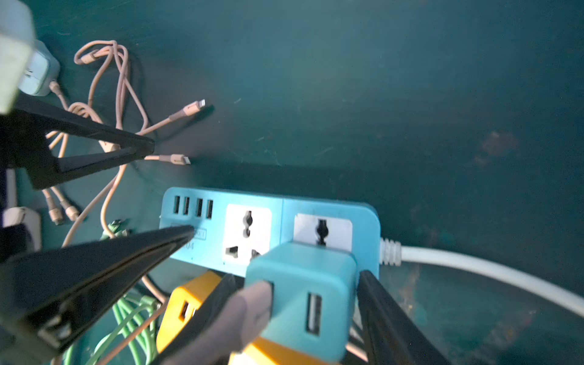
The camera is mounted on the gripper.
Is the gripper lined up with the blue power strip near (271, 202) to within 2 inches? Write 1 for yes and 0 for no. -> 1
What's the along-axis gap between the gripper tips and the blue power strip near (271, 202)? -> Around 44 millimeters
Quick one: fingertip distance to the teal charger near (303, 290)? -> Around 17 millimeters
